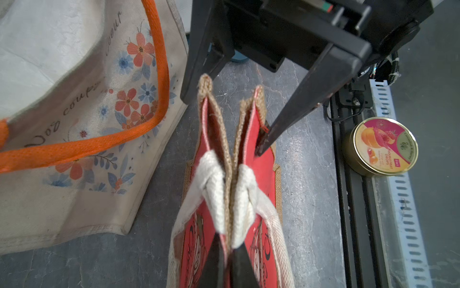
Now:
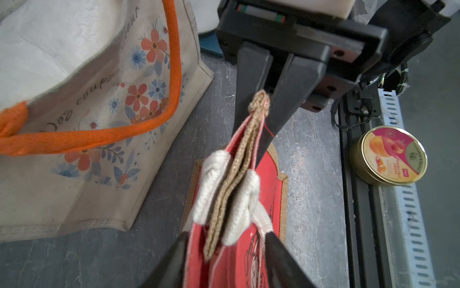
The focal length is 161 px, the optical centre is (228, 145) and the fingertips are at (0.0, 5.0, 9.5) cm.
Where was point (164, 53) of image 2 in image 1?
[151, 56]
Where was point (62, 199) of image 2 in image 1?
[56, 209]
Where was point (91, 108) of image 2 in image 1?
[80, 116]
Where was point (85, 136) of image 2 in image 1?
[72, 147]
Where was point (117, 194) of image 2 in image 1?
[113, 199]
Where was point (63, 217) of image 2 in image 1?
[58, 226]
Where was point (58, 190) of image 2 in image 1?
[51, 201]
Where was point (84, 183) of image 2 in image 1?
[78, 191]
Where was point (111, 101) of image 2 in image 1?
[100, 108]
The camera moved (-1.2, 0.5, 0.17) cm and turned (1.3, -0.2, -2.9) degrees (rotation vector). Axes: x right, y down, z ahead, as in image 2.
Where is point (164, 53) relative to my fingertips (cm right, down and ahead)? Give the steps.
In image 1: (151, 56)
Lens distortion: small
Without the rotation = (151, 56) rotated by (-1.3, 0.2, 2.9) degrees = (157, 57)
Parallax in x = 157 - 164 = -7 px, too small to triangulate
Depth ~ 25.6 cm
Right of the camera ~ -10.2 cm
Down from the camera ~ -13.8 cm
Offset = (right, down, depth) - fingertips = (-10.2, -13.8, 25.6) - (0.0, 5.0, 9.5) = (-10.2, -18.8, 16.1) cm
Between the fingers? no
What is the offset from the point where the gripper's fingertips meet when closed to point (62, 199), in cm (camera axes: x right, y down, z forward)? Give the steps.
In image 1: (56, 209)
Lens distortion: small
Without the rotation = (56, 209) rotated by (-1.3, 0.2, 2.9) degrees = (53, 204)
Parallax in x = 53 - 62 = -9 px, too small to triangulate
Depth ~ 17.4 cm
Right of the camera ~ -18.0 cm
Down from the camera ~ 5.5 cm
Offset = (right, down, depth) - fingertips = (-18.0, 5.5, 17.4) - (0.0, 5.0, 9.5) = (-18.0, 0.5, 7.9) cm
Between the fingers? no
